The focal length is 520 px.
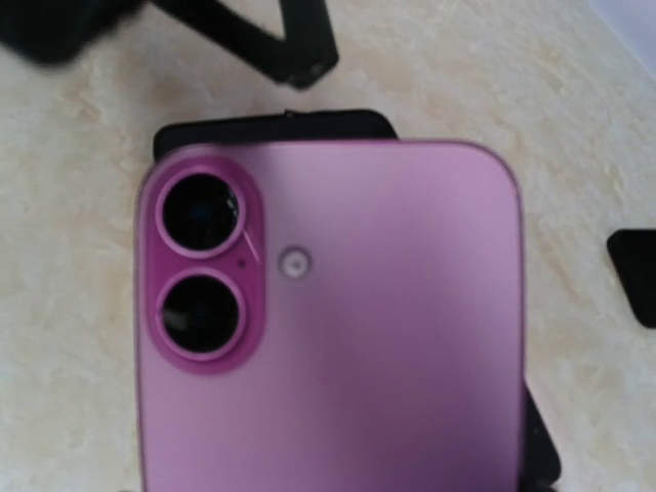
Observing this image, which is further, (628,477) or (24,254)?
(628,477)

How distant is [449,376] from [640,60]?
63.0 cm

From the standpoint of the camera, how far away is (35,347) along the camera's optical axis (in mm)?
212

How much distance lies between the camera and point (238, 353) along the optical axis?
0.285ft

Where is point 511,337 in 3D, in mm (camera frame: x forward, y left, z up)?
(87, -33, -16)

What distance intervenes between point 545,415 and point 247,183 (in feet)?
0.805

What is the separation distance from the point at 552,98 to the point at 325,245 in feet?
1.369

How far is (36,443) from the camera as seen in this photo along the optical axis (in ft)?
0.631

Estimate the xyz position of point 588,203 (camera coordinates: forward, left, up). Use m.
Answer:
(0.369, -0.201, 0.033)

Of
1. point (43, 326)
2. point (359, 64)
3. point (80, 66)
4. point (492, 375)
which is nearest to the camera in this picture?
point (492, 375)

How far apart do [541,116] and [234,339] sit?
0.399 metres

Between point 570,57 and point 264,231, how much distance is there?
0.509 m

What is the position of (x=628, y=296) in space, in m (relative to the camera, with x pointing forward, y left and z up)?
(0.330, -0.211, -0.035)

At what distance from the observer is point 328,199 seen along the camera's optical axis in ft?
0.296

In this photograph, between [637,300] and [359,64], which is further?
[359,64]

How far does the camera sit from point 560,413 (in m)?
0.270

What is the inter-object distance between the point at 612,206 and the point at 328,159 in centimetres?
36.4

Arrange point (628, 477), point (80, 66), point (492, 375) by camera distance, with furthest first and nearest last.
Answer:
point (80, 66) > point (628, 477) > point (492, 375)

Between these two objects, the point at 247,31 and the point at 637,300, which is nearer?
the point at 247,31

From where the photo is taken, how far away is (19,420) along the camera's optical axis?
19.5 cm

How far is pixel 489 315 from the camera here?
87mm

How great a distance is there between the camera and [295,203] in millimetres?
90

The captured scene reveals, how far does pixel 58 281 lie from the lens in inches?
9.07
